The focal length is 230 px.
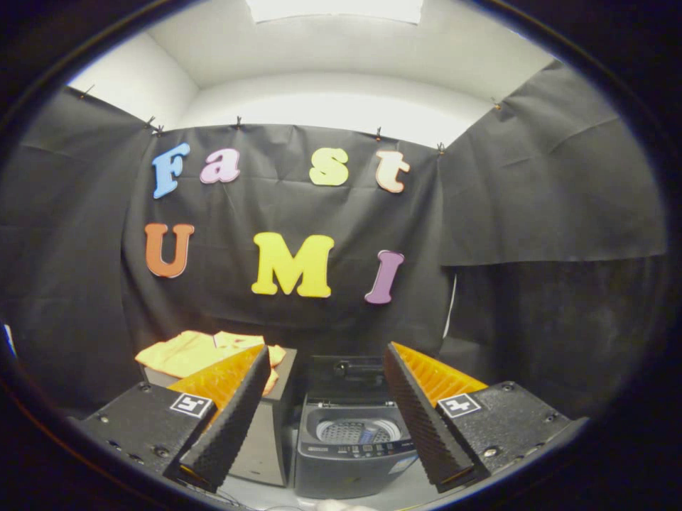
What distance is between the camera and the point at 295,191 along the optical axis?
98.9cm

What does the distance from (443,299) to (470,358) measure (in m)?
0.36

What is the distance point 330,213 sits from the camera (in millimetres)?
1015

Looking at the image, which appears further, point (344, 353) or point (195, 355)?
point (344, 353)

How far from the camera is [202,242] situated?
918 millimetres

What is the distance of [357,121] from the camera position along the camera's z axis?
3.603 ft

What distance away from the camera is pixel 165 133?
902 mm

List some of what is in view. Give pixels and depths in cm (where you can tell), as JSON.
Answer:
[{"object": "grey box", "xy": [265, 441]}, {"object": "pale tabletop", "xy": [397, 492]}, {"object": "small dark toy washing machine", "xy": [349, 454]}, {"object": "folded yellow garment", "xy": [194, 353], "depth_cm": 46.7}]

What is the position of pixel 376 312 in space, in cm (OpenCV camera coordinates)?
(17.3, 31.3, 105.7)

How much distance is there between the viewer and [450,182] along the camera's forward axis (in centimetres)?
97.5

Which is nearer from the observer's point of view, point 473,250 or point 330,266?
point 473,250

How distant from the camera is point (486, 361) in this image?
701mm

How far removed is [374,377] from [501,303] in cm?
55.8

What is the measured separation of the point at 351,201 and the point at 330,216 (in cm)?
12.8

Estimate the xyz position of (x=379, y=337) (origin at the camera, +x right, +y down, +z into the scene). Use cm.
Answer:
(19.5, 46.5, 105.8)

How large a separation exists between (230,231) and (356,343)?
0.85 m

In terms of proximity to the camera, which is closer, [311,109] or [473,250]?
[473,250]

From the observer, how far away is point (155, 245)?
883 mm
